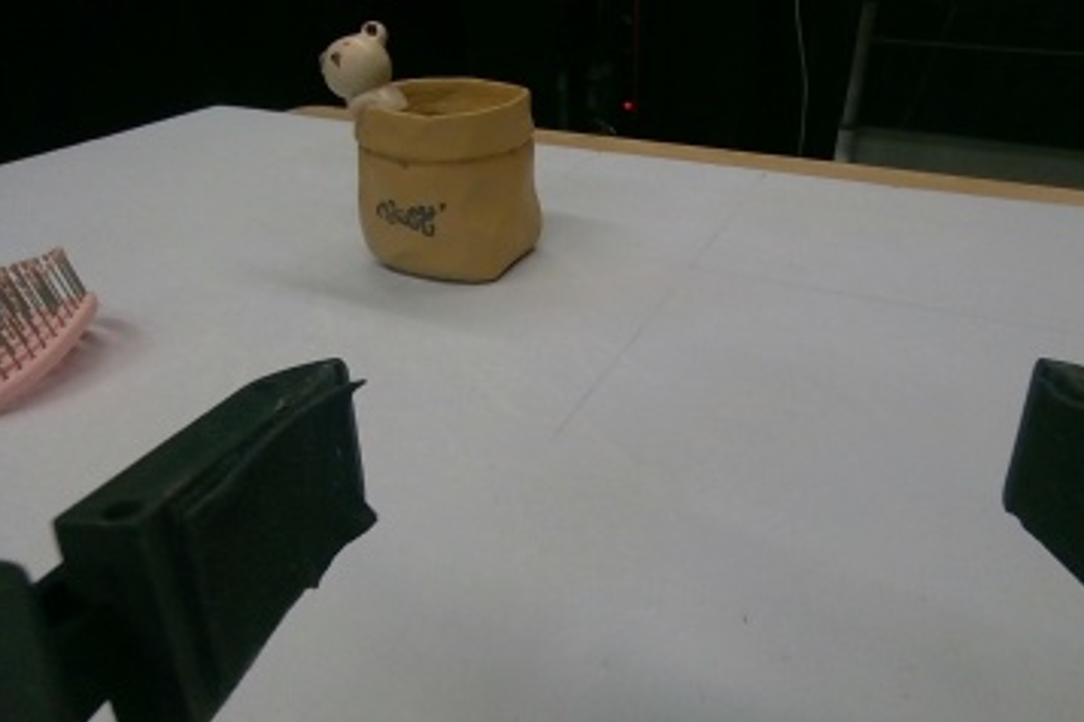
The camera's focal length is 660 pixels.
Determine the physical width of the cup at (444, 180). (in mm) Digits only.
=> 78
